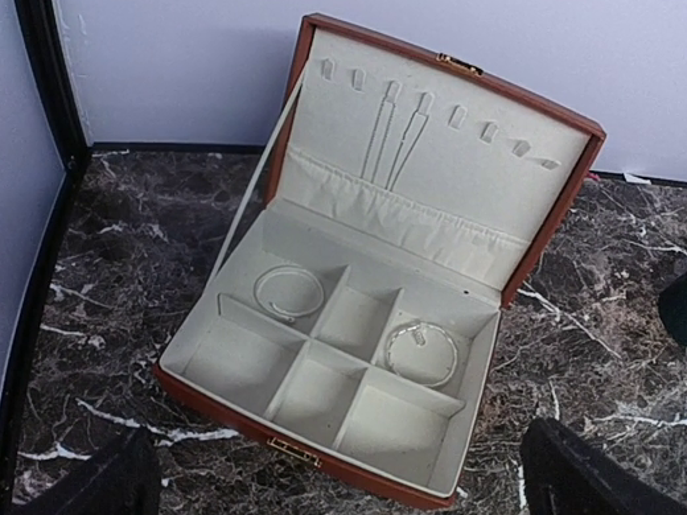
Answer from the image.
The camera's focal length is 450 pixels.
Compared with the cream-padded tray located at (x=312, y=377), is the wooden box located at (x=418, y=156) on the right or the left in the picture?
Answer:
right
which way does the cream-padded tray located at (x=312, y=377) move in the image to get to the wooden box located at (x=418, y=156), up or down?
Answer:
up
